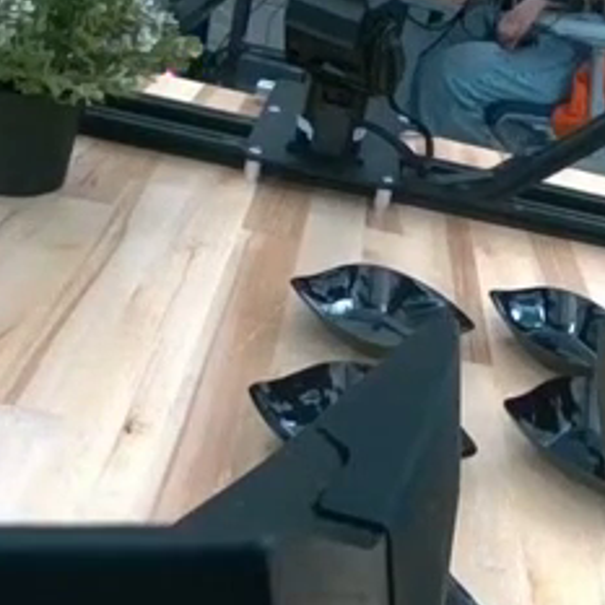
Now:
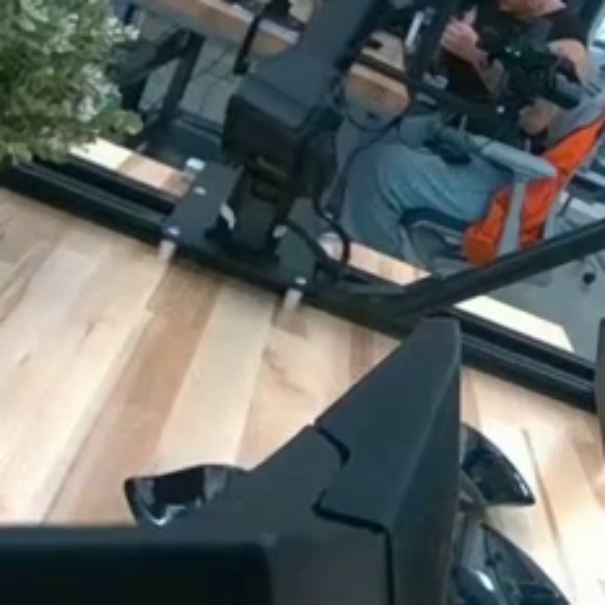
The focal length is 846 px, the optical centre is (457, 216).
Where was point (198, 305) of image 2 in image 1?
[292, 217]
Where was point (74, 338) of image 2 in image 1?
[179, 265]
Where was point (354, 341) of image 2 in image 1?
[450, 230]
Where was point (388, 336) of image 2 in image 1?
[484, 221]
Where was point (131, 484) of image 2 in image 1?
[257, 390]
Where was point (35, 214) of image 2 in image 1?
[121, 156]
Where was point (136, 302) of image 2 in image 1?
[232, 223]
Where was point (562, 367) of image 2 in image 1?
out of view
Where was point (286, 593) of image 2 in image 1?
on the gripper
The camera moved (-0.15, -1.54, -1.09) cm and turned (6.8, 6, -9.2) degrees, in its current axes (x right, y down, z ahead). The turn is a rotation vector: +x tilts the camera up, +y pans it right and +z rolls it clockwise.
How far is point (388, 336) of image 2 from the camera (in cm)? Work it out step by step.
Match in image 1: (484, 221)
Lens distortion: small
Without the rotation = (484, 221) rotated by (-6.8, -6, 9.2) degrees = (386, 319)
Shift in y = 319 - 336 = -17 px
Pixels from centre = 319 - 216 = 103 px
Depth = (focal length * move down - pixels from centre * move ahead) / shift = (846 * (-1.54) - 103 * (-1.09)) / (-17) = (-1302.84 - (-112.27)) / (-17) = -1190.57 / (-17) = 70.0 cm
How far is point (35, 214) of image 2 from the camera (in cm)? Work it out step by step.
Match in image 1: (121, 156)
Lens distortion: small
Without the rotation = (121, 156) rotated by (-6.8, -6, 9.2) degrees = (23, 193)
Shift in y = 193 - 214 = -21 px
Pixels from centre = 193 - 216 = -23 px
Depth = (focal length * move down - pixels from centre * move ahead) / shift = (846 * (-1.54) - (-23) * (-1.09)) / (-21) = (-1302.84 - 25.07) / (-21) = -1327.91 / (-21) = 63.2 cm
